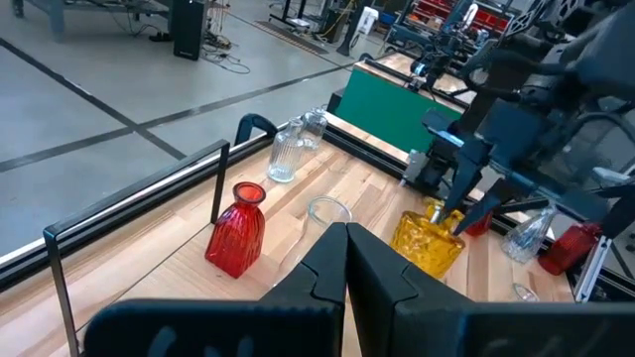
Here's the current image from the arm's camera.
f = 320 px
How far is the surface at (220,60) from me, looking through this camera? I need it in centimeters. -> 362.4 centimeters
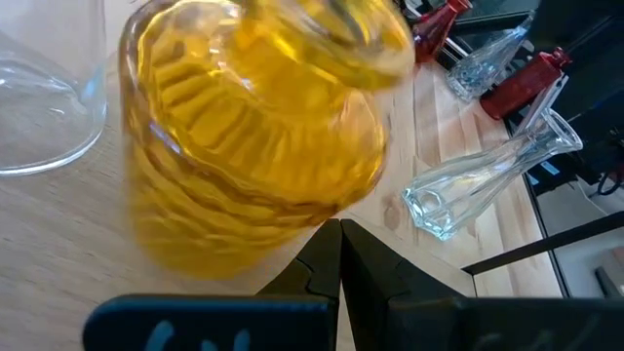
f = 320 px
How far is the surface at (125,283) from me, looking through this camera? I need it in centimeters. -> 10.5 centimeters
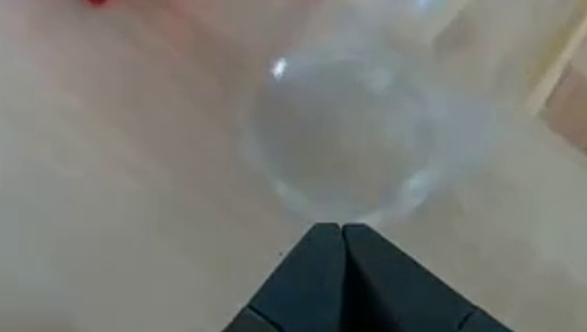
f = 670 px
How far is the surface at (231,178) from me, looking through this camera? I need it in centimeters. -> 17.0 centimeters
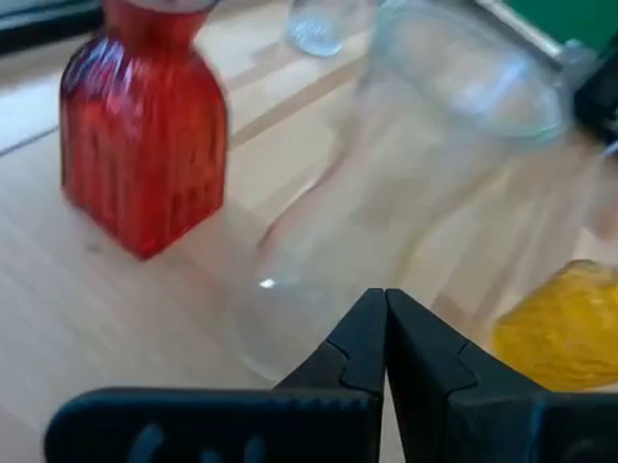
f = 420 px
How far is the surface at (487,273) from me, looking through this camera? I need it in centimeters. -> 31.5 centimeters
